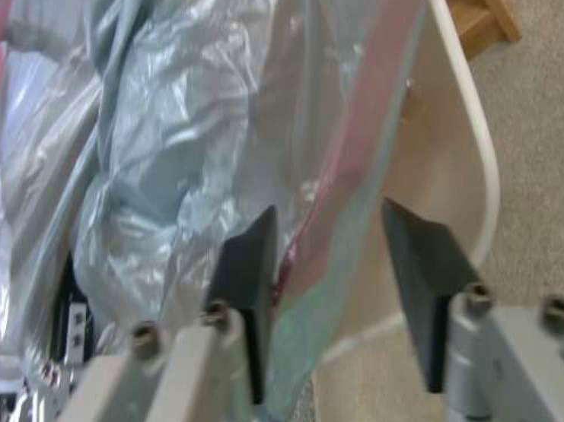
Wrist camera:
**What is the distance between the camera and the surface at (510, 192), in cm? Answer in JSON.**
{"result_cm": 42.7}

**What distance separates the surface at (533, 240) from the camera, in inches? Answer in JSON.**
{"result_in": 15.4}

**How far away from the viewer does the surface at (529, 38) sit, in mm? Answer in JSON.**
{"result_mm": 443}

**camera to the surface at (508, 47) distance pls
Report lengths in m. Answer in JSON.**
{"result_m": 0.461}

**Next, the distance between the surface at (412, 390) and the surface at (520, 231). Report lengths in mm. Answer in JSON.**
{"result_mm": 200}

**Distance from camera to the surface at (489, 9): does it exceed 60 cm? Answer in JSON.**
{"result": false}

